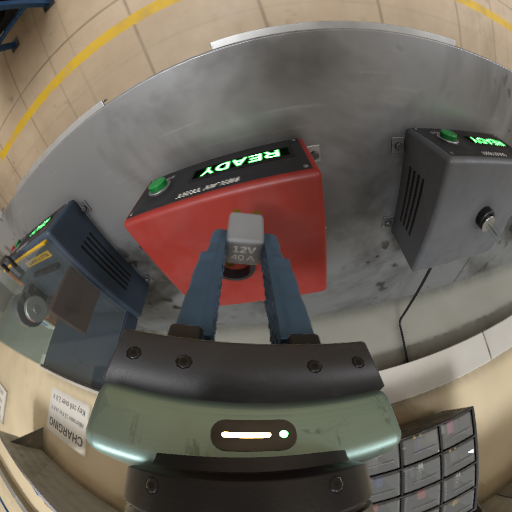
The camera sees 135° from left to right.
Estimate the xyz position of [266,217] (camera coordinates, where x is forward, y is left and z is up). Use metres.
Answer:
(0.231, -0.011, 0.041)

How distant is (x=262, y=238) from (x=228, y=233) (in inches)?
0.93

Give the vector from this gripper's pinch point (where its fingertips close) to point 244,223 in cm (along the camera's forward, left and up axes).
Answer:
(-1.2, -0.1, 1.2)

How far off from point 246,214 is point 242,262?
36mm

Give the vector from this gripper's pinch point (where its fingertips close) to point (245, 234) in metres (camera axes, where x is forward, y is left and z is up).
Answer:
(-0.019, -0.002, 0.003)

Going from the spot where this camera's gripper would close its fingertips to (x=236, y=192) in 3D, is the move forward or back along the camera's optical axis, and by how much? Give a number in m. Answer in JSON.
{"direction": "forward", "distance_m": 0.040}

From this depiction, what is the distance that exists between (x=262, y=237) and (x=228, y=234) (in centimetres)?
2.3

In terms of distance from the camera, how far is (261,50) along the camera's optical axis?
17.3cm

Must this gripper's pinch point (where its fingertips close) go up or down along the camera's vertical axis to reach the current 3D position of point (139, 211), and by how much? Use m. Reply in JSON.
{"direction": "up", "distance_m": 0.043}

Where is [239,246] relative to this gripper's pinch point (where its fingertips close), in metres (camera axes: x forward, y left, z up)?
(-0.020, 0.002, -0.005)

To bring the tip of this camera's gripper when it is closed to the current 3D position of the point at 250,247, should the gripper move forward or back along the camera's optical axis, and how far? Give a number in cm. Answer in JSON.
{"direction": "back", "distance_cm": 1.9}

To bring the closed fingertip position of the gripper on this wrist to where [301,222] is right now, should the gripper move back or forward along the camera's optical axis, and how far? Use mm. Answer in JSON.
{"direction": "forward", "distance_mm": 68}

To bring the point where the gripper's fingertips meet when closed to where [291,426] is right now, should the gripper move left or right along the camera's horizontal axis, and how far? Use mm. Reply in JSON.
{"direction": "right", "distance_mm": 17}

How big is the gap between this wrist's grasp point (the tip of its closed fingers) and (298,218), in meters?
0.089

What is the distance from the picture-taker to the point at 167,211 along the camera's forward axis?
223 mm

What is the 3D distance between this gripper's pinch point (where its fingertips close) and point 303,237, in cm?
10.8

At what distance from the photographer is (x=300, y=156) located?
21.6cm

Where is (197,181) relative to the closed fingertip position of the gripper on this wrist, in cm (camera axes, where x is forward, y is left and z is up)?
(7.2, 6.0, 7.6)

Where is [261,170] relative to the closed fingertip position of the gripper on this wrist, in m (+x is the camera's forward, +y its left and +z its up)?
(0.047, -0.015, 0.077)

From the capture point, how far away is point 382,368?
1.624 ft
